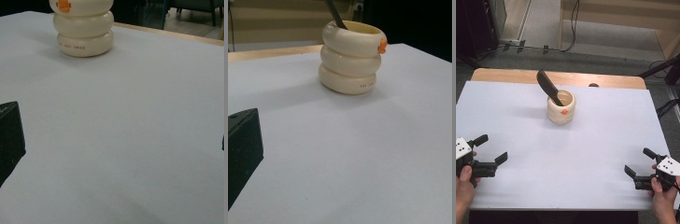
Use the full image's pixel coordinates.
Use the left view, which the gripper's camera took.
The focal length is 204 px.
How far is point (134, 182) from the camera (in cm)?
15.4
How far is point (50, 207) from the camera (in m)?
0.140
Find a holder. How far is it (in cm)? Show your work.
Position in the image: (83, 27)
Edge pixels: (55, 28), (110, 28)
Size in the image = 110 − 55 = 55 px
True size ≈ 9.0 cm
Depth = focal length × true size / size in the image = 204 × 9.0 / 55 = 33.4 cm
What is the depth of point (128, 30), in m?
0.473
